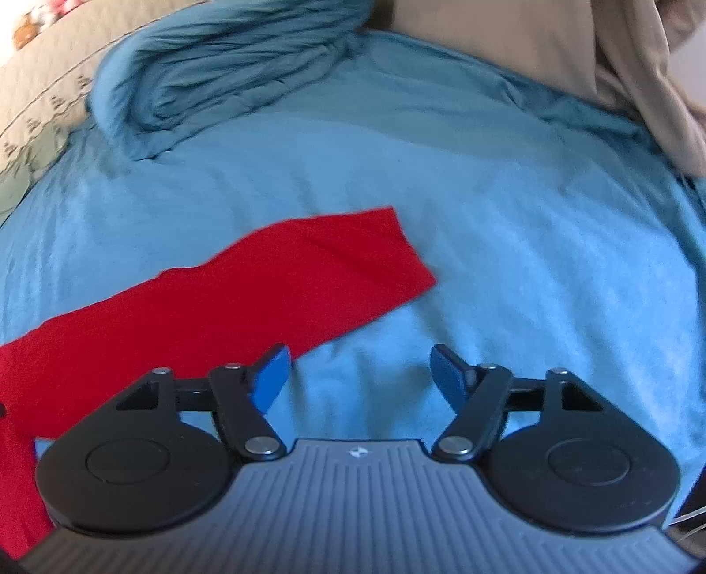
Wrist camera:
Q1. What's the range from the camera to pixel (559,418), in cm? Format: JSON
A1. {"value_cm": 6.1}

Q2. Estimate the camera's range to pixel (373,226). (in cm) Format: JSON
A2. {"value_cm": 20.4}

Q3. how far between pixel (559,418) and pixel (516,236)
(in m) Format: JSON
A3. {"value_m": 0.148}

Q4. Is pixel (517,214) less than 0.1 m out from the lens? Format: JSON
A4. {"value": false}

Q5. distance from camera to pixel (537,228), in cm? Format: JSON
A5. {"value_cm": 18.7}

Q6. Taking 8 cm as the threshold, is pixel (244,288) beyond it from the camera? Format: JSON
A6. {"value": true}

